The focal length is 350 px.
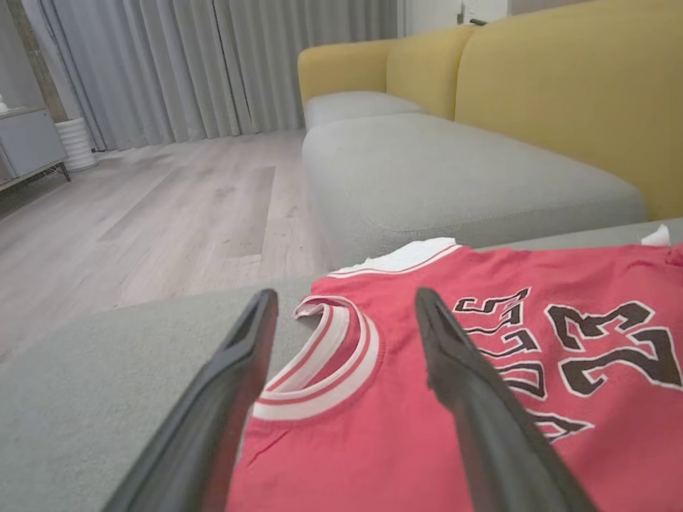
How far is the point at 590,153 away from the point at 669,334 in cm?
74.7

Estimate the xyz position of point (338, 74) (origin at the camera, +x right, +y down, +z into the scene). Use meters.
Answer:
(-0.021, -1.296, 2.524)

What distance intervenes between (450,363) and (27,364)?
41.7cm

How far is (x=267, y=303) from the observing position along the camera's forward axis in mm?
94

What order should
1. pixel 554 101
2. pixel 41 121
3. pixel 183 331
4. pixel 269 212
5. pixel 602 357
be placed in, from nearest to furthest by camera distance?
pixel 602 357, pixel 183 331, pixel 554 101, pixel 269 212, pixel 41 121

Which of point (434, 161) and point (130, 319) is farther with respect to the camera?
point (434, 161)

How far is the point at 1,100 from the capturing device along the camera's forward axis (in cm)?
206.9

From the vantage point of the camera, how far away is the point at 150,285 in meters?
1.104

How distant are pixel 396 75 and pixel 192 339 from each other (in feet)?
7.585

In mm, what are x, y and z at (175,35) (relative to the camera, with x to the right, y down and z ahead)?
(-1388, -1845, 2940)

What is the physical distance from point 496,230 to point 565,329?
352 mm

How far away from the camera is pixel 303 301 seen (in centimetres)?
33.6

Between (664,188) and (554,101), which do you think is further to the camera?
(554,101)

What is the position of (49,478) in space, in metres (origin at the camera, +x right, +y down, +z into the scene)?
(-0.187, 0.142, 0.208)

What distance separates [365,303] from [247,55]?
3392 millimetres

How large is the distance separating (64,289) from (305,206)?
94.7 centimetres

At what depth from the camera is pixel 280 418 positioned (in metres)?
0.225

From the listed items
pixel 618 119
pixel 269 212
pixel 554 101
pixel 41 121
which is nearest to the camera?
pixel 618 119

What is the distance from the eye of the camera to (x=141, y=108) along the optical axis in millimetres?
3138

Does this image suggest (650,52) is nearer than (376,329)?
No

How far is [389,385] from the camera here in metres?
0.238

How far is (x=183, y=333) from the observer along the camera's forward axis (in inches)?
12.97

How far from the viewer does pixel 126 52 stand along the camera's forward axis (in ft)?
9.633
